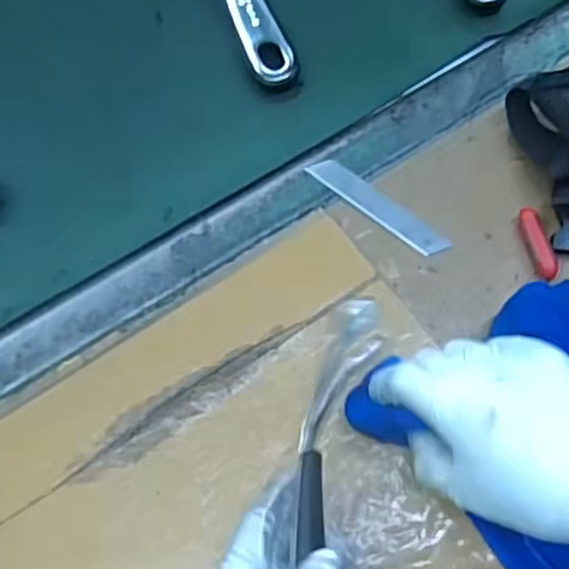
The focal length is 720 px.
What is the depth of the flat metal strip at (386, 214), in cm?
47.3
